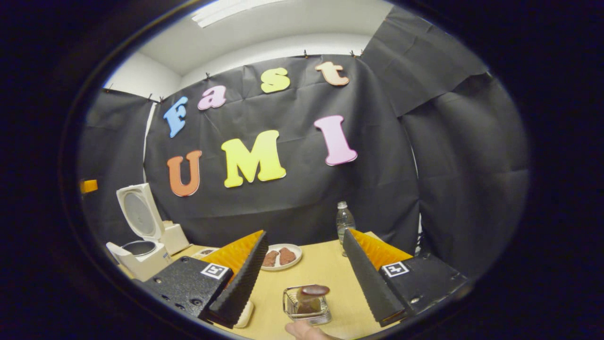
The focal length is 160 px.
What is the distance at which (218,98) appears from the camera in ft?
2.656

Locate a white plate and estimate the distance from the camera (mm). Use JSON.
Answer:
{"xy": [281, 257], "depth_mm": 484}

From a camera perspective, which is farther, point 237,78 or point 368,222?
point 237,78

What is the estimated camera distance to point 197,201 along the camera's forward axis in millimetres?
736

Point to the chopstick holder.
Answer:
[305, 307]

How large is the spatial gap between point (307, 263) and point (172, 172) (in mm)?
1003

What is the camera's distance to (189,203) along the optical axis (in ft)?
2.386

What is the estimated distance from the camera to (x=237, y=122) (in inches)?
32.04

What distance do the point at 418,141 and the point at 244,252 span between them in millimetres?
908

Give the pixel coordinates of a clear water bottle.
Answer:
(344, 222)

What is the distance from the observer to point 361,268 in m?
0.084

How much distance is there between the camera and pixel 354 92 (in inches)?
30.77

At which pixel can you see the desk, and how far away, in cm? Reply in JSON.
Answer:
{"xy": [325, 267], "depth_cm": 40.1}

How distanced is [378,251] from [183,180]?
3.423ft

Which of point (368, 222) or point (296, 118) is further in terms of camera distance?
point (296, 118)

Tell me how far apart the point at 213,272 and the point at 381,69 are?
49.21 inches

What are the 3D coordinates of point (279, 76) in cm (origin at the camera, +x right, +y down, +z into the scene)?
(-15.6, -74.3, 83.2)

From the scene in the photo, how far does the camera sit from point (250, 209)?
74.1cm

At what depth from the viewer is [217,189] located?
0.762 m

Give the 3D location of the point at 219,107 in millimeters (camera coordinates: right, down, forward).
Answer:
(-547, -487, 809)

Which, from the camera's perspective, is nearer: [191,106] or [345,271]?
[345,271]
